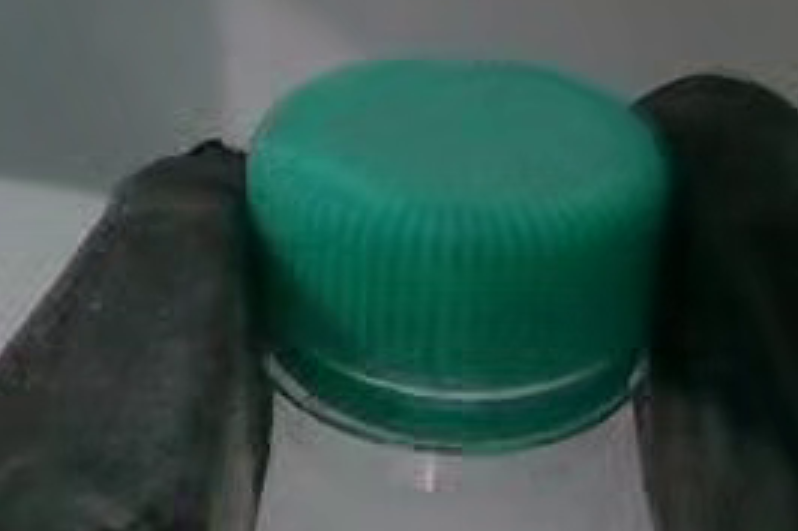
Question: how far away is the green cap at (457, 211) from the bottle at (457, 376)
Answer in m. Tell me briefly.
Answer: Going straight from the bottle at (457, 376) to the green cap at (457, 211) covers 0.011 m.

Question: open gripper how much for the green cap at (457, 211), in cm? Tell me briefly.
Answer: The width across the green cap at (457, 211) works out to 2.6 cm.

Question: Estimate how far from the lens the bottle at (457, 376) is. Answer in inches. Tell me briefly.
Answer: The distance from the camera to the bottle at (457, 376) is 3.1 in.

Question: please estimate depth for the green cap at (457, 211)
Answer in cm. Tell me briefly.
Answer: The green cap at (457, 211) lies at roughly 7.5 cm from the camera.

